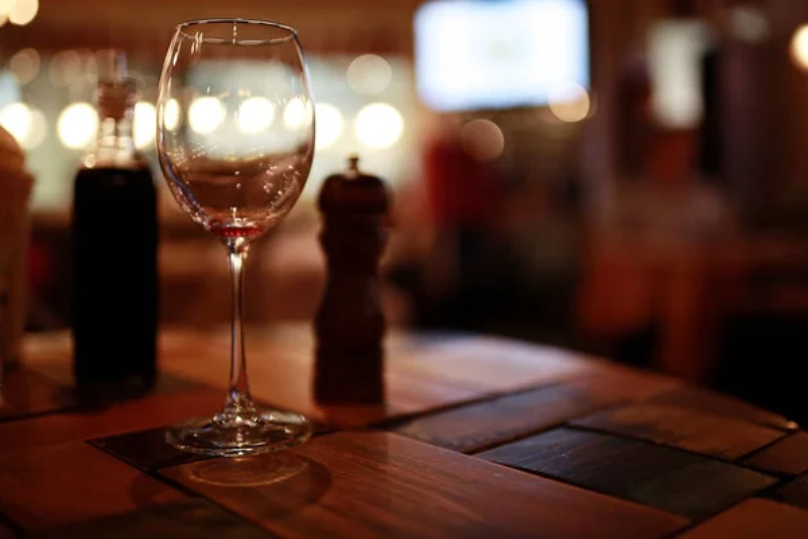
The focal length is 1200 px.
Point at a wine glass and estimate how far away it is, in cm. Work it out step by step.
Location: (234, 181)
Opposite edges: (234, 19), (239, 452)
Apparent size = sqrt((239 - 234)^2 + (452 - 19)^2) = 433 px
Real size: about 21.4 cm
Distance = focal length * real size / apparent size = 1200 * 21.4 / 433 = 59.3 cm
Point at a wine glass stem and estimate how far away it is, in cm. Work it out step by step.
Location: (237, 342)
Opposite edges: (236, 248), (239, 415)
Apparent size = sqrt((239 - 236)^2 + (415 - 248)^2) = 167 px
Real size: about 8.6 cm
Distance = focal length * real size / apparent size = 1200 * 8.6 / 167 = 61.8 cm
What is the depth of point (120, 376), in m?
0.725
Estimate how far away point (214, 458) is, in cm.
56.6
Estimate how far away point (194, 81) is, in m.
0.591
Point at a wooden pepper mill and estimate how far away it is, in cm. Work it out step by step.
Location: (352, 290)
Opposite edges: (349, 400), (354, 155)
Apparent size = sqrt((354 - 349)^2 + (400 - 155)^2) = 245 px
Real size: about 14.4 cm
Distance = focal length * real size / apparent size = 1200 * 14.4 / 245 = 70.5 cm
